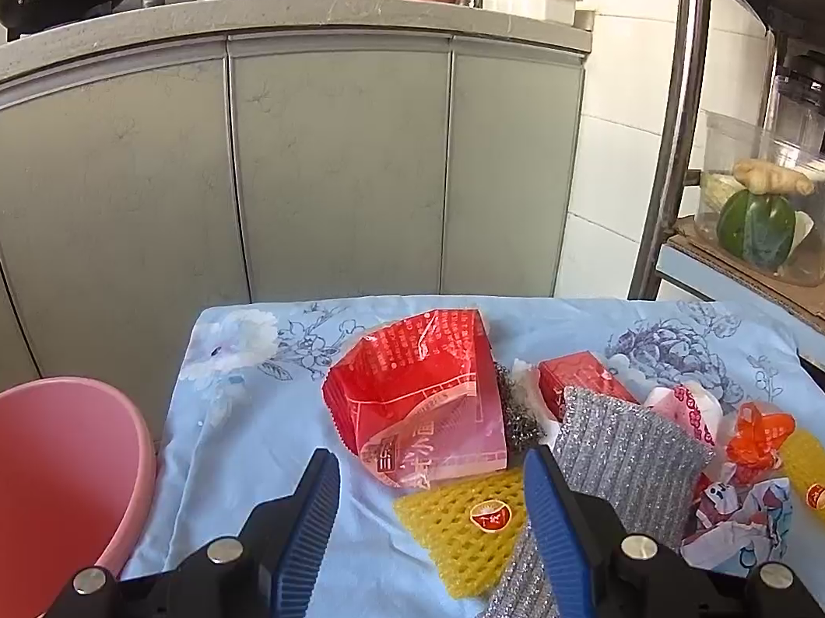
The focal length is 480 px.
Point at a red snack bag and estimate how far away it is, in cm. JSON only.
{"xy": [410, 399], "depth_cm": 21.3}
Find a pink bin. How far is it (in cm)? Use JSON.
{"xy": [34, 490], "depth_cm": 27.8}
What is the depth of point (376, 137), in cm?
75.6
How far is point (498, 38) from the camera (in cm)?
77.8
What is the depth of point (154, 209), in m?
0.597
